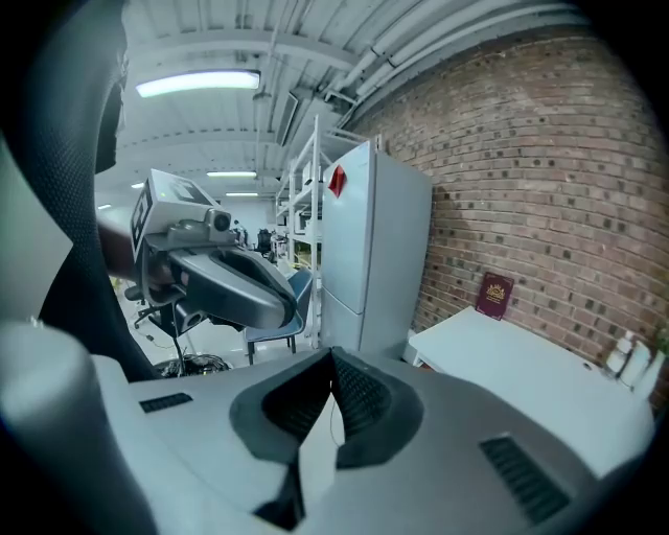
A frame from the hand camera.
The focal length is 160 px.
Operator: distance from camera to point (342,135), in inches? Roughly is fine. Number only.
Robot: 40
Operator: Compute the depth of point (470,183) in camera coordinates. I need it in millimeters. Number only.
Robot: 649
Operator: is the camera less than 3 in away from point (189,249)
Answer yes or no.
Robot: no
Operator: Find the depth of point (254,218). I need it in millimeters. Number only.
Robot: 3948
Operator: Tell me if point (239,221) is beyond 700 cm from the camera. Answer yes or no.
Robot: no
